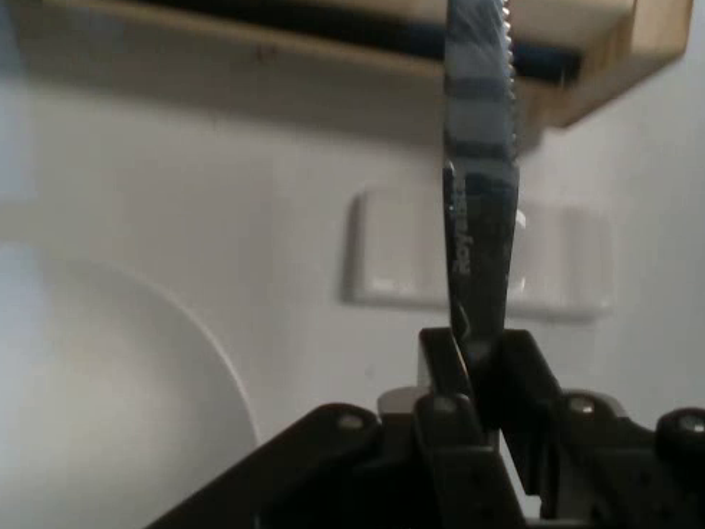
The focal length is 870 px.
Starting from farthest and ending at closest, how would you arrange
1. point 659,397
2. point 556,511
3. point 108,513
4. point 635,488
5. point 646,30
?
point 659,397 > point 108,513 > point 646,30 > point 556,511 > point 635,488

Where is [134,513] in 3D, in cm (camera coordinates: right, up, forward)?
(-8.1, -9.3, 32.6)

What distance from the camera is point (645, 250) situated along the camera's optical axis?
0.367 m

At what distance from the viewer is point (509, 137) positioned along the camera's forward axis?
17.3cm

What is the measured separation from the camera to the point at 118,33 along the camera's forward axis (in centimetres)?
35.2

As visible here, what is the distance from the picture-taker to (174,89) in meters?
0.353

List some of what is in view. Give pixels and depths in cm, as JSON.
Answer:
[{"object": "serrated blade", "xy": [480, 150], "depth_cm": 17.4}]

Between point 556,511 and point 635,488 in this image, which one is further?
point 556,511

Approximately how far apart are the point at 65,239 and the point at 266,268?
0.262 feet

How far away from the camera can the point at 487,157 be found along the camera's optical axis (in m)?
0.174

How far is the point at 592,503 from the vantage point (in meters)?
0.117

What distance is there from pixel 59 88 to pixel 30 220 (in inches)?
2.17

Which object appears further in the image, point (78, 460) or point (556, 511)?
point (78, 460)

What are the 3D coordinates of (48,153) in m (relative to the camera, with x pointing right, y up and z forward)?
(-0.122, 0.045, 0.344)

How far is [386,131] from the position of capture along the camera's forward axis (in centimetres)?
36.2

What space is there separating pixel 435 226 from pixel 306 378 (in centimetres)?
7.9

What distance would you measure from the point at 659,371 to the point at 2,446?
259 mm

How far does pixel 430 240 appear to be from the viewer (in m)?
0.342
